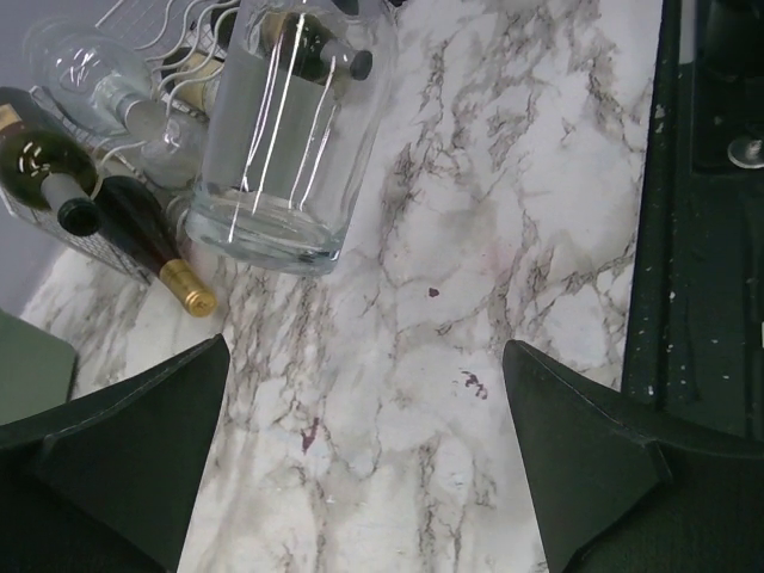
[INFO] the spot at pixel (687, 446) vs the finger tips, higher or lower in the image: lower
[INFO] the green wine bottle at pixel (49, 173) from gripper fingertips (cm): 39
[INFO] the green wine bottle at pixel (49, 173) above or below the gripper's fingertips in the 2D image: above
